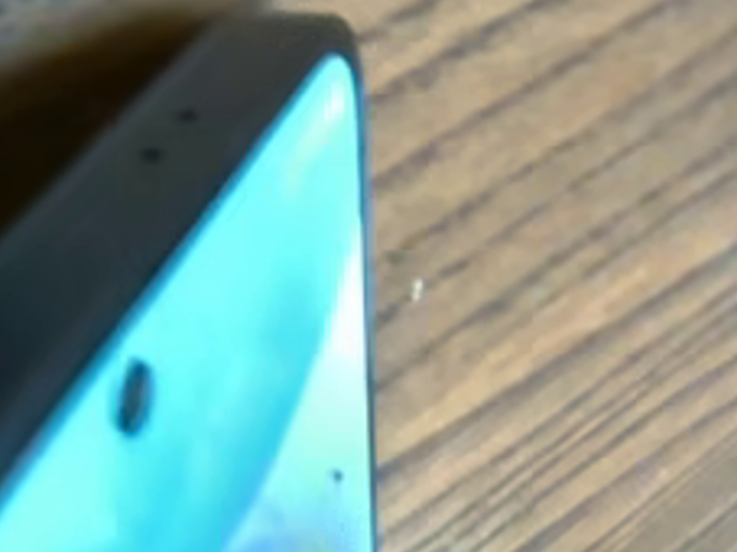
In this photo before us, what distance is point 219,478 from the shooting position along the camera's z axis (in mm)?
67

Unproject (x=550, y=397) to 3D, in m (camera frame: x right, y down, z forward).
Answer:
(0.022, 0.015, 0.131)

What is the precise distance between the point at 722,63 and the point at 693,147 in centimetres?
1.0

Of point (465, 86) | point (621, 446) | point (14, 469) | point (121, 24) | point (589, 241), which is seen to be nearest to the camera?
point (14, 469)

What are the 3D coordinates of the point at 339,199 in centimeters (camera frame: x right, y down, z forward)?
(-0.2, -0.5, 7.4)

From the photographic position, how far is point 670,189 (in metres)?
0.130

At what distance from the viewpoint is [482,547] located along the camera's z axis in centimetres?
13.6

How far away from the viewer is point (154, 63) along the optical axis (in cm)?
7.6

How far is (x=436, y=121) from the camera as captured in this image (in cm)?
9.8

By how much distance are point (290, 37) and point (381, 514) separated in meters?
0.062

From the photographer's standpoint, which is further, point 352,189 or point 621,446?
point 621,446

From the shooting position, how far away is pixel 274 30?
0.075 metres

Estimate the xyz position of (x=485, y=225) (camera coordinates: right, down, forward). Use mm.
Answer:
(12, -5, 109)

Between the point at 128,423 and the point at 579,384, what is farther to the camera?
the point at 579,384

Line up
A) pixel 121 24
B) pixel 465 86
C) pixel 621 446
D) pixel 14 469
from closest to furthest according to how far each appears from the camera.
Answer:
pixel 14 469
pixel 121 24
pixel 465 86
pixel 621 446

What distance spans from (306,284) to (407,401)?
0.144ft

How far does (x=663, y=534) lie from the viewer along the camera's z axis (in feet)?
0.568

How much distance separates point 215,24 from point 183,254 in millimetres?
25

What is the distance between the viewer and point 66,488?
0.054 meters

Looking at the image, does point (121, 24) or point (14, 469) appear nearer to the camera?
point (14, 469)

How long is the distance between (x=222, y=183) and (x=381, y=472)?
59 millimetres

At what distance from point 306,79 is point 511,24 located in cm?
3.6

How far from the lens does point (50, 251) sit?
0.202 ft
